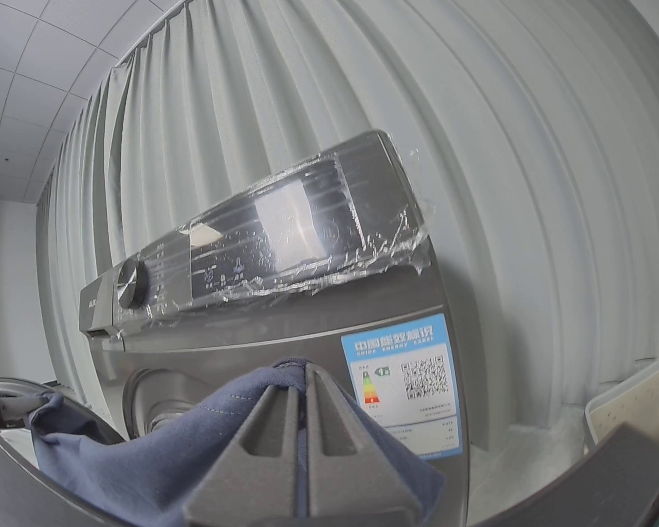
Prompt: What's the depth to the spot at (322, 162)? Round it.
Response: About 16 centimetres

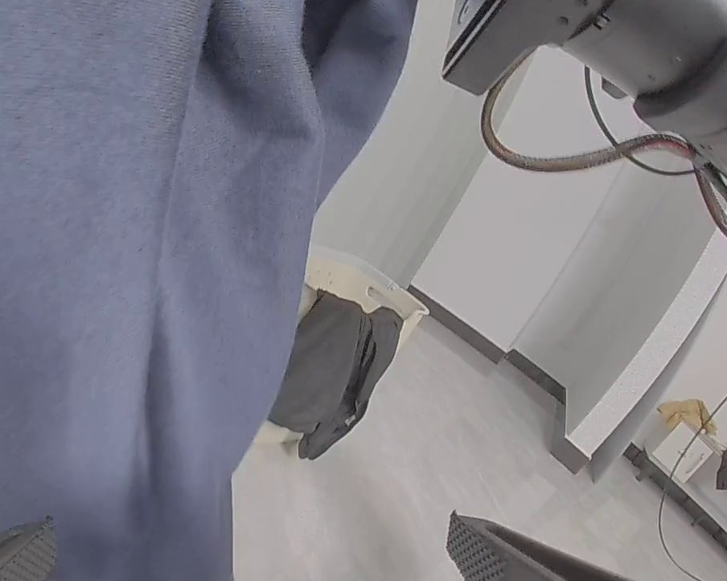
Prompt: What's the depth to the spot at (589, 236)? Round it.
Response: About 237 centimetres

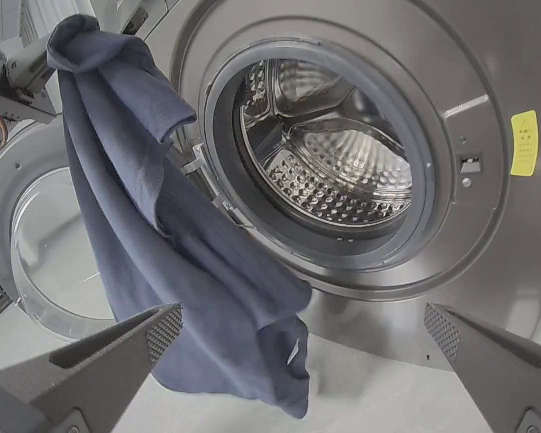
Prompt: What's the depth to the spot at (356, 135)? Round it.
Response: About 55 centimetres

